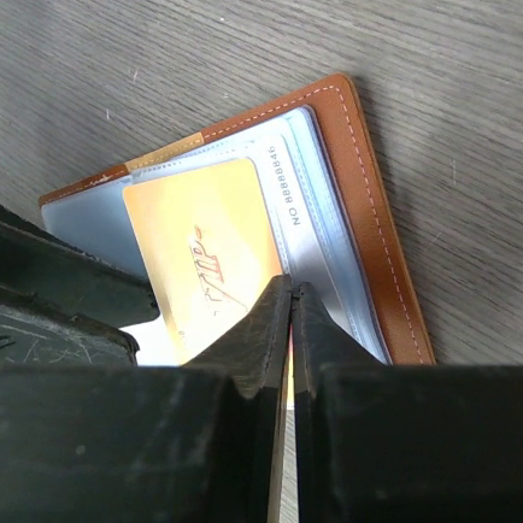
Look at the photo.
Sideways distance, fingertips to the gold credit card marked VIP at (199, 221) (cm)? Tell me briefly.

3.1 cm left or so.

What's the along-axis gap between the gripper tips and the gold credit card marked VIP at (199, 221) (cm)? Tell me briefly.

2.3 cm.

